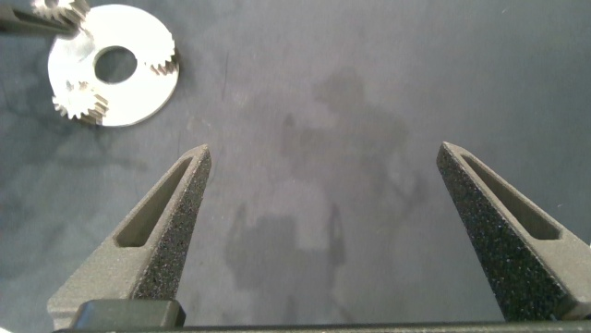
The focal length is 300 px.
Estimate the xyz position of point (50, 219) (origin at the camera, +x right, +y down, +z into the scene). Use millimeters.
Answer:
(-263, 56, 314)

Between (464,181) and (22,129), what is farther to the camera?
(22,129)

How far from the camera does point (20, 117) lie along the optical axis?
12.76 inches

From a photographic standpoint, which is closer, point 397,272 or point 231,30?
point 397,272

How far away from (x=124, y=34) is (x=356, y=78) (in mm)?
275

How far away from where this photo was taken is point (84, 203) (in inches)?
12.57

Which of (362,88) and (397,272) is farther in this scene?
(362,88)

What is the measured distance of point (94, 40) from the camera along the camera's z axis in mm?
335

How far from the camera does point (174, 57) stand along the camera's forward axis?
1.127 feet

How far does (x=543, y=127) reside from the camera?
0.38 m

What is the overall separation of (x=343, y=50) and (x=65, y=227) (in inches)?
14.66

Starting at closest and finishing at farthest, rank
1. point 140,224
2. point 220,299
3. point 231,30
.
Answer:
point 140,224 → point 220,299 → point 231,30

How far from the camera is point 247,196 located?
336mm

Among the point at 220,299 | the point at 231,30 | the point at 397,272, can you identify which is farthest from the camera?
the point at 231,30

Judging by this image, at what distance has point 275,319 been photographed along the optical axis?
0.32 meters

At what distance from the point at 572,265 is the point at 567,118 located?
0.43 m

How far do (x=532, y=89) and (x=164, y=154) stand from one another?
466 mm

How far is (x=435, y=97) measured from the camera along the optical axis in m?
0.37

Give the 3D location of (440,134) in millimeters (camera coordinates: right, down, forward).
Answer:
(174, -40, 368)

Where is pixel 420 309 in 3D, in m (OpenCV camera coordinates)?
(0.136, 0.160, 0.336)

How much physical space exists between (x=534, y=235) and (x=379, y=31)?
1.163 feet

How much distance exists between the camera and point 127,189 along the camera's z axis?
0.33m

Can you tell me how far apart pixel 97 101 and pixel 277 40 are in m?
0.21
